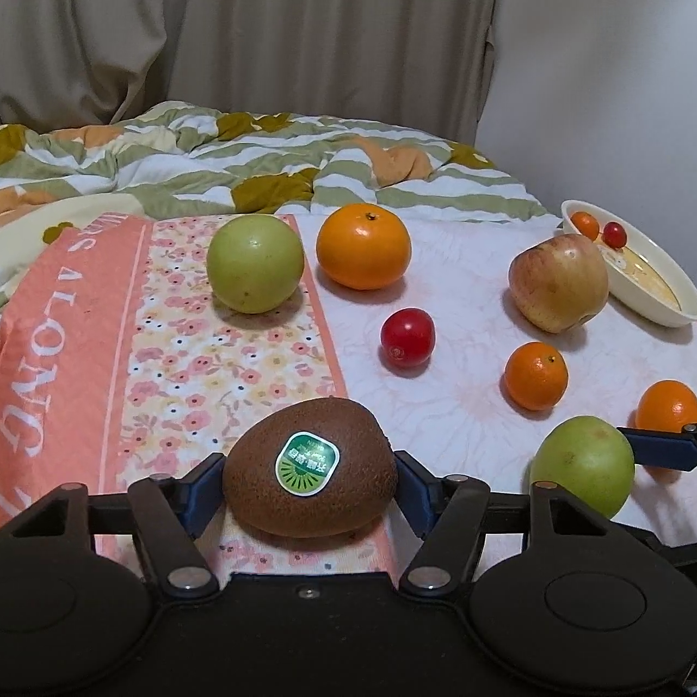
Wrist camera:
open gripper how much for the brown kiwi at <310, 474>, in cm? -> Just about 5.9 cm.
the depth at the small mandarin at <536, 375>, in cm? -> The depth is 18.8 cm.
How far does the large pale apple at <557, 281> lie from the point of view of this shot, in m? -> The depth is 0.210 m.
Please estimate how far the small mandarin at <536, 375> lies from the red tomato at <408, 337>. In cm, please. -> Somewhere around 7.2 cm.
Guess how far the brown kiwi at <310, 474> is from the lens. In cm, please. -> Roughly 12.5 cm.
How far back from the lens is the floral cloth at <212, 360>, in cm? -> Estimated at 20.4 cm.
